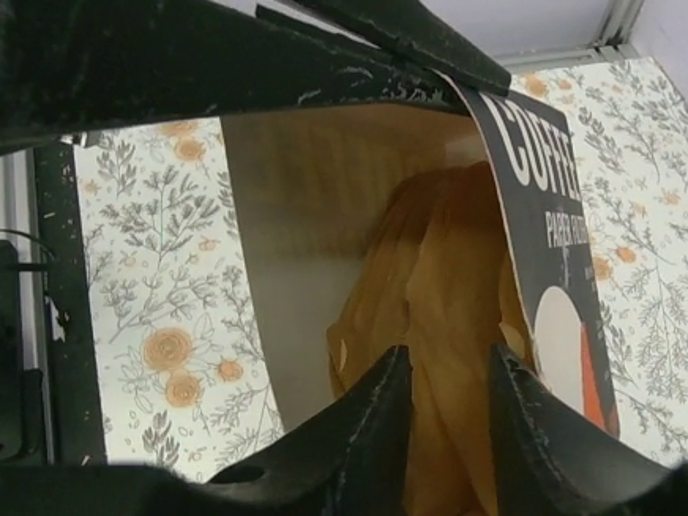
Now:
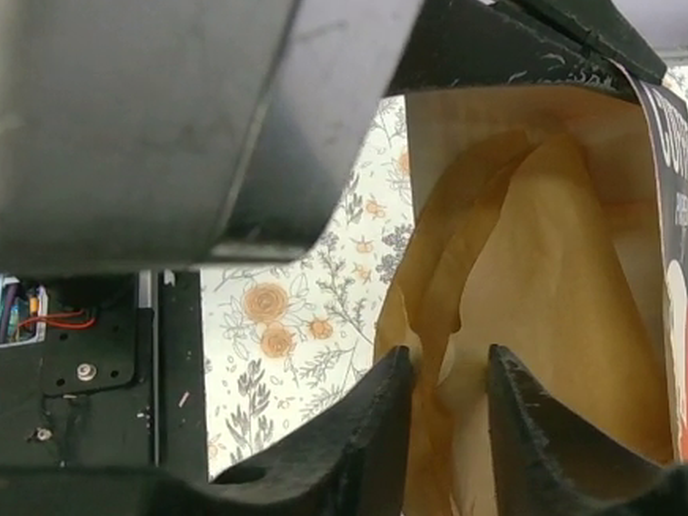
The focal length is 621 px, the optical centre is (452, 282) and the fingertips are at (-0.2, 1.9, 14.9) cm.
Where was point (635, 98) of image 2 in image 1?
[469, 113]
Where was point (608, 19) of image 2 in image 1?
[420, 23]
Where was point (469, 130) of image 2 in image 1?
[316, 160]
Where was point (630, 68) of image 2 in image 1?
[462, 79]
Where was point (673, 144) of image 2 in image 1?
[534, 158]
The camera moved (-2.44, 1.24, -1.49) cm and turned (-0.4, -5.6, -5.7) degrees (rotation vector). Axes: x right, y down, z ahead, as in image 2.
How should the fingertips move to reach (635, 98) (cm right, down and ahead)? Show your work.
Same point in image 1: (469, 113)
Lens distortion: small
Corrected for the turn = (469, 113) rotated by (0.4, 5.6, 5.7) degrees = (547, 112)
Parallax in x = 547 - 635 = -88 px
Pixels from centre = 547 - 452 = 95 px
Depth = (focal length * move right - pixels from centre * move ahead) / parallax = (621 * (-2.44) - 95 * (-1.49)) / (-88) = (-1515.24 - (-141.55)) / (-88) = -1373.69 / (-88) = 15.6 cm
Right of the camera = (x - centre x) * depth / focal length = (635 - 452) * 15.6 / 621 = 4.6 cm
Down from the camera = (y - centre y) * depth / focal length = (98 - 282) * 15.6 / 621 = -4.6 cm
Offset = (right, down, depth) - fingertips = (4.6, -4.6, 15.6) - (-0.2, 1.9, 14.9) = (4.8, -6.5, 0.7) cm
If I closed now, would that point be between the fingertips? no
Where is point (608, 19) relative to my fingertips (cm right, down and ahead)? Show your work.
Same point in image 1: (420, 23)
Lens distortion: small
Corrected for the turn = (420, 23) rotated by (0.4, 5.6, 5.7) degrees = (507, 19)
Parallax in x = 507 - 608 = -101 px
Pixels from centre = 507 - 452 = 55 px
Depth = (focal length * move right - pixels from centre * move ahead) / parallax = (621 * (-2.44) - 55 * (-1.49)) / (-101) = (-1515.24 - (-81.95)) / (-101) = -1433.29 / (-101) = 14.2 cm
Right of the camera = (x - centre x) * depth / focal length = (608 - 452) * 14.2 / 621 = 3.6 cm
Down from the camera = (y - centre y) * depth / focal length = (19 - 282) * 14.2 / 621 = -6.0 cm
Offset = (right, down, depth) - fingertips = (3.6, -6.0, 14.2) - (-0.2, 1.9, 14.9) = (3.8, -7.9, -0.7) cm
If I closed now, would that point be between the fingertips? no
